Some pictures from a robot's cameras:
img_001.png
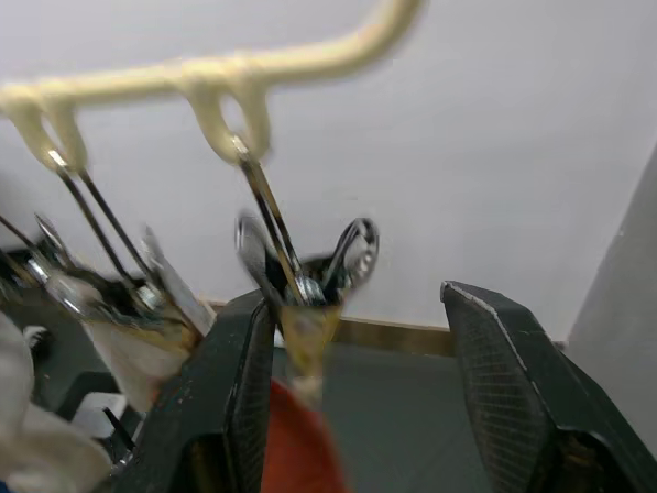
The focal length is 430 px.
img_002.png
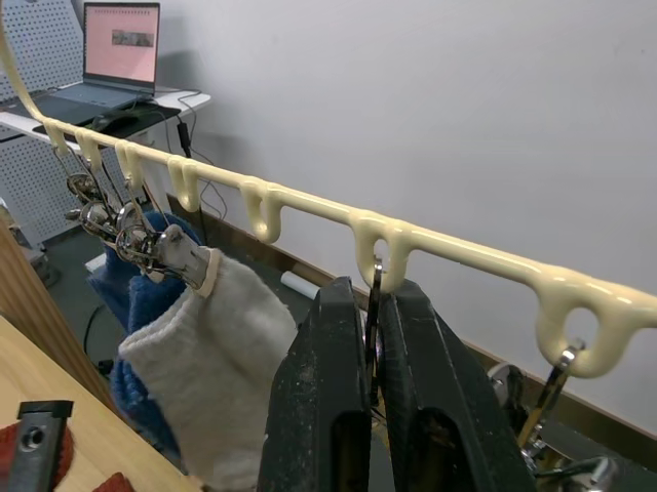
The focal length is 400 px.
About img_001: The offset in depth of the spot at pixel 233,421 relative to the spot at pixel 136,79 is -8.2 centimeters.
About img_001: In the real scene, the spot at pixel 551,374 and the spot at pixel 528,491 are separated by 1.8 centimeters, point to point.
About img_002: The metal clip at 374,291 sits 8.5 centimeters from the camera.
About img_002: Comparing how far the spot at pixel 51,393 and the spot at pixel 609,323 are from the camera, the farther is the spot at pixel 51,393.
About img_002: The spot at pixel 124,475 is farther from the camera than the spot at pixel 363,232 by 20.4 centimeters.
